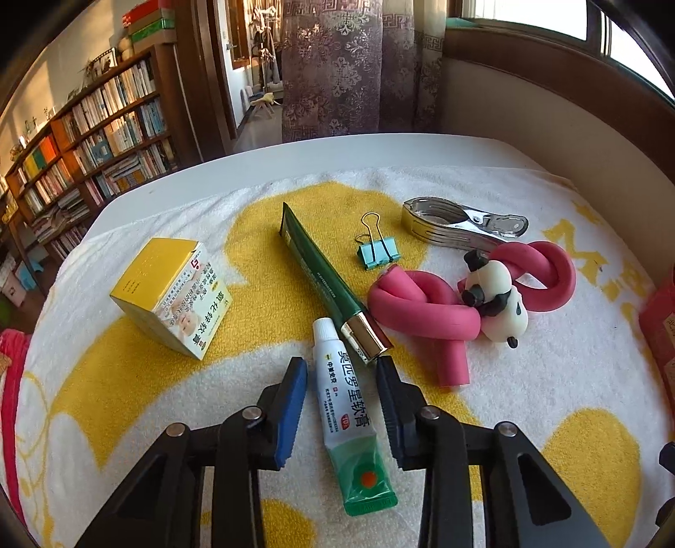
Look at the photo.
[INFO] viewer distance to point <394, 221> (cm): 19.8
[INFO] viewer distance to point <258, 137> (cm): 220.7
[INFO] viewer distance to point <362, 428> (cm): 10.4
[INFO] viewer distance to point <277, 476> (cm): 9.4
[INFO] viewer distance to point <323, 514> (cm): 8.3
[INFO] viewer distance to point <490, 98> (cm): 41.4
